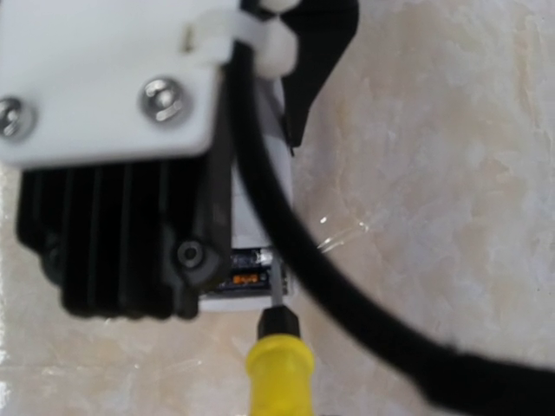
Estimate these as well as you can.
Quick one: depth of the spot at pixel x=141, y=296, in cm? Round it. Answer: 6 cm.
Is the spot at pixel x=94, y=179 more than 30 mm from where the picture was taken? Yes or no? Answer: Yes.
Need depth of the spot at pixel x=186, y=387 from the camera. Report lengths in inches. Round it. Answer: 8 in.
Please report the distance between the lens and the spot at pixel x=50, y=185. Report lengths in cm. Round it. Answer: 6 cm.
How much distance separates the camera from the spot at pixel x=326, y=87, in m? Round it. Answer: 0.22 m.
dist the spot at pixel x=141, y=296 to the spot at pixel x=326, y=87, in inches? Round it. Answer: 7 in.
